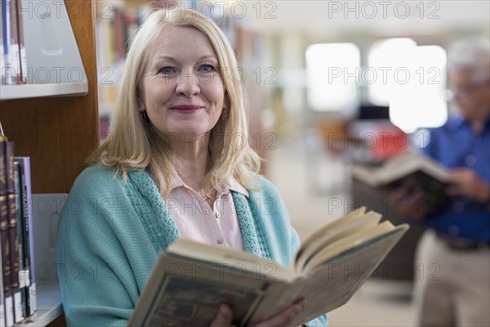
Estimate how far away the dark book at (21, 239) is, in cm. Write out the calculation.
Opposite edges: (17, 161), (24, 317)
Physical size ~ 23.2 cm
Size in pixels = sqrt((24 - 17)**2 + (317 - 161)**2) = 156 px
Focal length ~ 1660 px
Depth = focal length * physical size / size in pixels = 1660 * 23.2 / 156 = 246.9 cm
